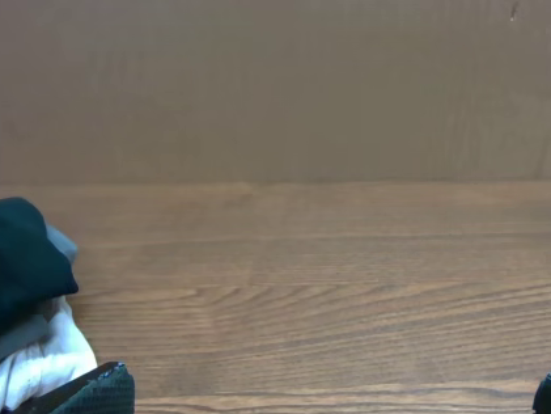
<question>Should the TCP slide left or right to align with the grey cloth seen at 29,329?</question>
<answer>left</answer>
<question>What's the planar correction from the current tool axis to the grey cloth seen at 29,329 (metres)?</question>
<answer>0.197 metres left / 0.100 metres down</answer>
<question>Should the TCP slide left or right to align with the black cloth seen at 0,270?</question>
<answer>left</answer>
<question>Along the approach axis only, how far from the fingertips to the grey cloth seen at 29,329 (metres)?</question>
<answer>0.145 metres</answer>
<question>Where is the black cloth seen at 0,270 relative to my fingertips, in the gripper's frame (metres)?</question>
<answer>0.193 metres left / 0.051 metres down / 0.137 metres forward</answer>
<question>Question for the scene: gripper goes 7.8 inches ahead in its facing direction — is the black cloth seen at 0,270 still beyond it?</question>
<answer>no</answer>
